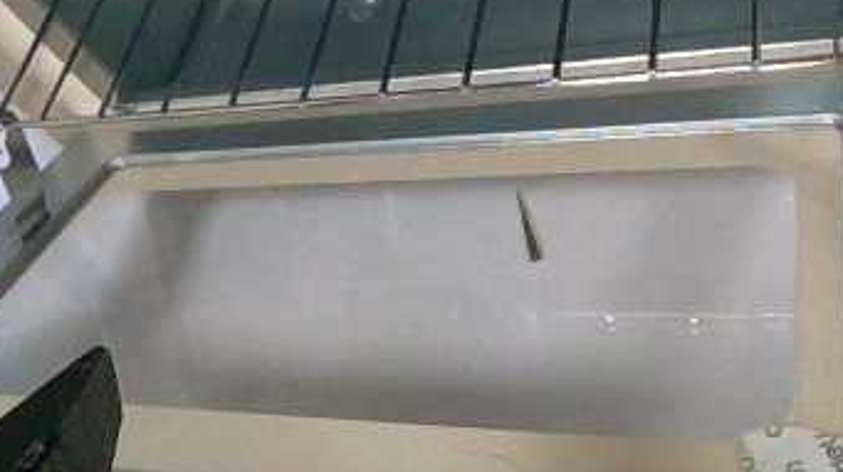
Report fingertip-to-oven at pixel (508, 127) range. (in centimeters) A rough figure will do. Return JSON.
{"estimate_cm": 20}
